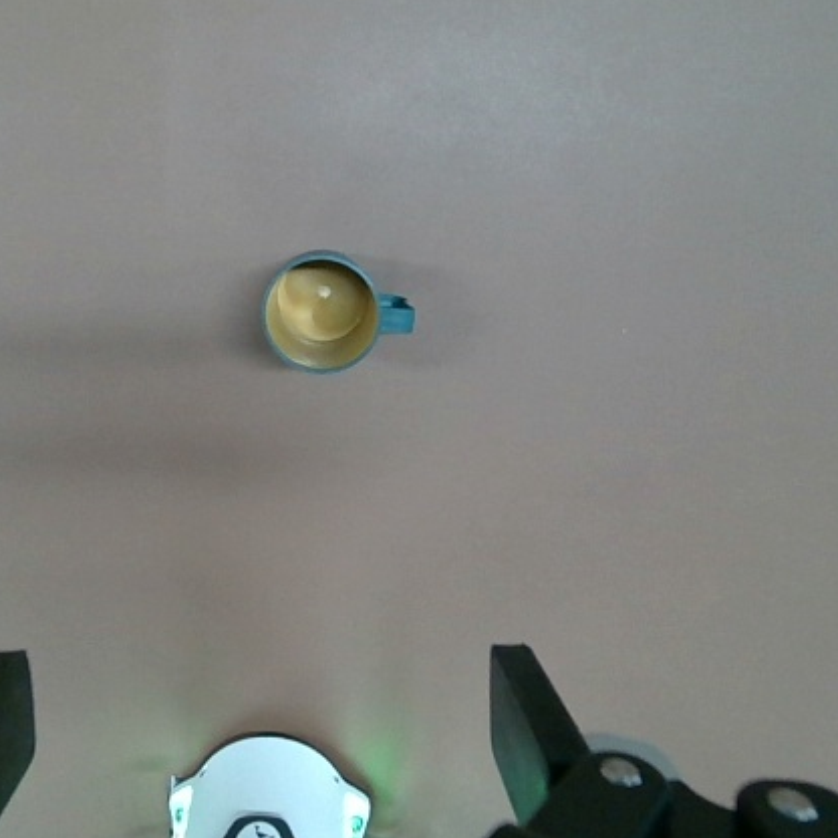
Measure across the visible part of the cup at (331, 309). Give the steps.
Physical size ~ 9.3 cm
Edge pixels: (300, 254), (360, 359)
Size in the image = sqrt((360 - 300)**2 + (359 - 254)**2) = 121 px
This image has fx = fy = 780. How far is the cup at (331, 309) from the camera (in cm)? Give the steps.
Depth = focal length * physical size / size in the image = 780 * 9.3 / 121 = 60.0 cm
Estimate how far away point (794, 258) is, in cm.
60.5
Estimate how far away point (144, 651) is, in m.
0.709
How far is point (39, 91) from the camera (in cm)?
59.5
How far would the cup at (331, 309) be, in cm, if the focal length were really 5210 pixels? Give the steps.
Depth = focal length * physical size / size in the image = 5210 * 9.3 / 121 = 400.4 cm
